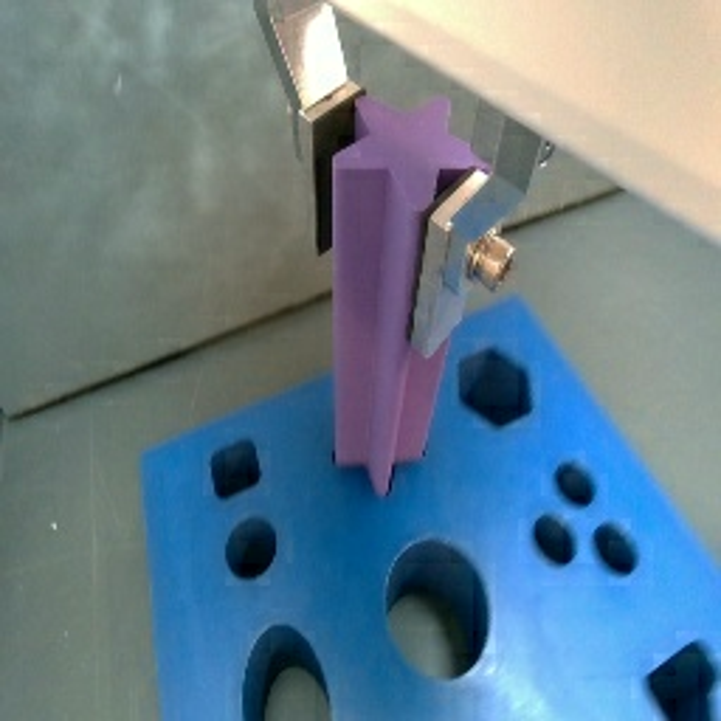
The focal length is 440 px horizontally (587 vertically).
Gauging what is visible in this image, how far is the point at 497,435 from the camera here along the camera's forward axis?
0.727 ft

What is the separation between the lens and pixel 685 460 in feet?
0.891

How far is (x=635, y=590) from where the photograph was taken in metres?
0.183

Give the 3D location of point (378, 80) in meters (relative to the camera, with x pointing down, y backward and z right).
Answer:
(-0.157, -0.325, 0.020)

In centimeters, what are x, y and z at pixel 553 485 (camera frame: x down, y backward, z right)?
(4.3, -20.7, 9.5)

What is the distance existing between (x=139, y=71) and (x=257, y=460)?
0.205 m

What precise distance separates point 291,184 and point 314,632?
0.731 feet

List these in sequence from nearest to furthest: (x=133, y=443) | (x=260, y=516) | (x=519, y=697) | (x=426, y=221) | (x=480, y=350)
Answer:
(x=426, y=221), (x=519, y=697), (x=260, y=516), (x=480, y=350), (x=133, y=443)

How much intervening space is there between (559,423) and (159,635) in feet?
0.651

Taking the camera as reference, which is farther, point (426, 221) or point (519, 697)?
point (519, 697)

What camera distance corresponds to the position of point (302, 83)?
12.6cm

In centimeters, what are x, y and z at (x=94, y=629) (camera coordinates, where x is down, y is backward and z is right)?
(10.2, -22.2, -13.1)

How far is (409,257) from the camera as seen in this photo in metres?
0.121

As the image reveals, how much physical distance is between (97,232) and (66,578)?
0.157m

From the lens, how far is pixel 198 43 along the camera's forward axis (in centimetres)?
28.7

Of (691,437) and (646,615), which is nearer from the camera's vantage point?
(646,615)

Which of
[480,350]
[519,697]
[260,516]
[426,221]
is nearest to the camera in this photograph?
[426,221]

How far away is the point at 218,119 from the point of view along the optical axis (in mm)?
294

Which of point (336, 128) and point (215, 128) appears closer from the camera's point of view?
point (336, 128)

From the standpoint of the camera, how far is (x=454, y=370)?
244 mm

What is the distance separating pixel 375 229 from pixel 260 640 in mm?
131

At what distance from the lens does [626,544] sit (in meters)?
0.196

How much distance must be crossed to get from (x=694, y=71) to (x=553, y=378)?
19.7 cm
